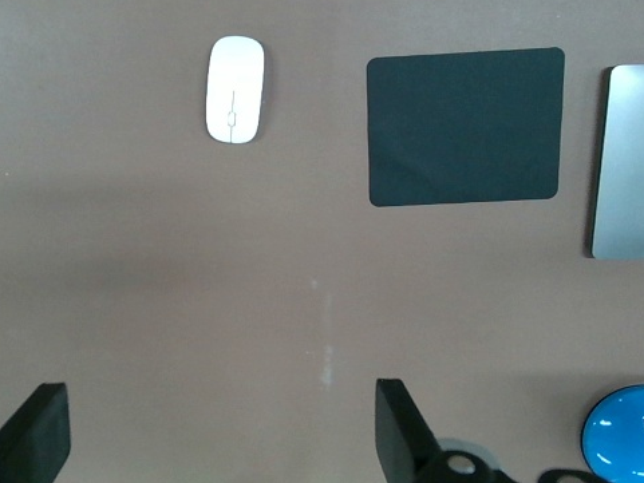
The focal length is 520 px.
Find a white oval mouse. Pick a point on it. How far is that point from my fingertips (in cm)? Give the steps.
Where the fingertips would meet: at (224, 390), depth ≈ 16.4 cm
White oval mouse: at (236, 64), depth ≈ 55.1 cm
Forward = object depth − fingertip depth = 55.1 − 16.4 = 38.7 cm
Right of the fingertips ≈ -1.2 cm
Down from the fingertips ≈ -20.0 cm
Total distance = √(forward² + right² + down²) = √(38.7² + (-1.2)² + (-20.0)²) = 43.6 cm
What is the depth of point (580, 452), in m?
0.633
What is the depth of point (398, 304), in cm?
60.5
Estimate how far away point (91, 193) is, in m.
0.596
